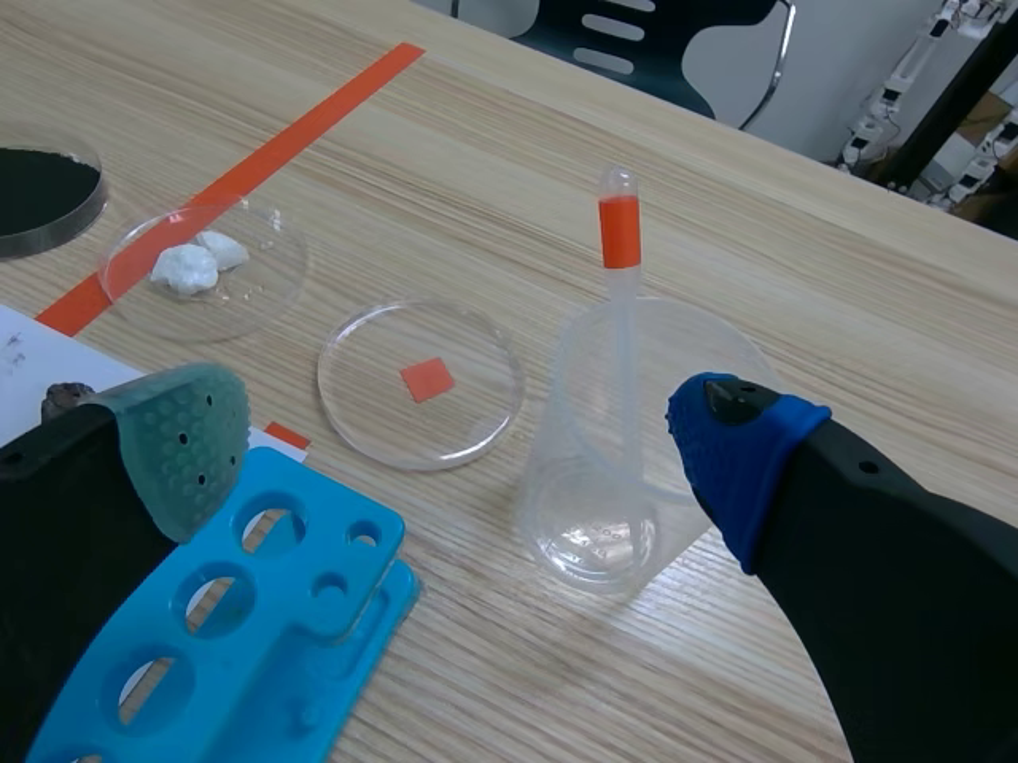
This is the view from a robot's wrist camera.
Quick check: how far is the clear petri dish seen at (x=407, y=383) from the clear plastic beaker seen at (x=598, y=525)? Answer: 4.8 inches.
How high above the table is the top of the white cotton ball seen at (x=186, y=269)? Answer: 0.6 inches.
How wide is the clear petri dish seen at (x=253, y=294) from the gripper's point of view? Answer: 3.6 inches.
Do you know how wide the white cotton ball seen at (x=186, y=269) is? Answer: 1.1 inches.
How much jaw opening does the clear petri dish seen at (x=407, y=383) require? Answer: 3.7 inches.
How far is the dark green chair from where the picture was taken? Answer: 42.3 inches.
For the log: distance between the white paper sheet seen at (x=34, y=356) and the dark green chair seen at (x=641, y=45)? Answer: 42.6 inches.
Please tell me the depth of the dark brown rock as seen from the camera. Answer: 9.1 inches.
